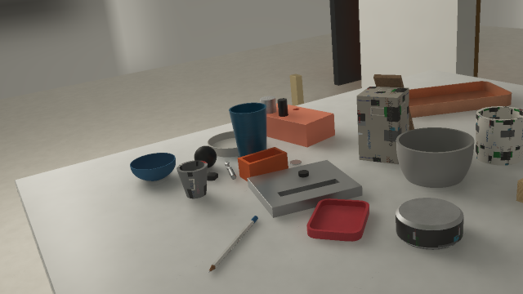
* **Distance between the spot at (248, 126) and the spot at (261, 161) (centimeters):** 7.1
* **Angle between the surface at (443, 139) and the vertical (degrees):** 4
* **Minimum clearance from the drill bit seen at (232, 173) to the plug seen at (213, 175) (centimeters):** 2.0
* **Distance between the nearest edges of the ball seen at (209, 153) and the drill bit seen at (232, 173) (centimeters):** 1.6
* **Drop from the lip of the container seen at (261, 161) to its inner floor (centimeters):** 3.1
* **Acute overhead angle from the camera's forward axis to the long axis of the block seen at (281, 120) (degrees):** 40
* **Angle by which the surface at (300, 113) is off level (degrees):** 1
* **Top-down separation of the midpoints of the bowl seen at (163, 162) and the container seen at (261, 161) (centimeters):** 20.5
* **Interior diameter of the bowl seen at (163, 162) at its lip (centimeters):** 8.1
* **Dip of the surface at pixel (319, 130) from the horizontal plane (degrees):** 90
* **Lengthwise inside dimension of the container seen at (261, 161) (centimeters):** 6.7
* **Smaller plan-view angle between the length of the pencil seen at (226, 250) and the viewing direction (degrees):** 26
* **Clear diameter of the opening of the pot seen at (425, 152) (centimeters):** 11.1
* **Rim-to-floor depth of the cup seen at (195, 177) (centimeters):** 4.9
